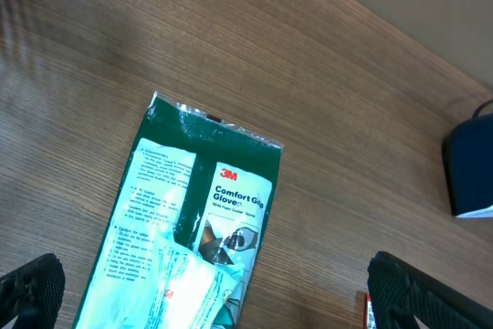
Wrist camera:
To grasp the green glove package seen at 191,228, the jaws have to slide left.
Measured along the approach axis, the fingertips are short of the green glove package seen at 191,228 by 5 inches.
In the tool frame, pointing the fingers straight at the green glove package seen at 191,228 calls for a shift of 1 inch to the left and 3 inches down.
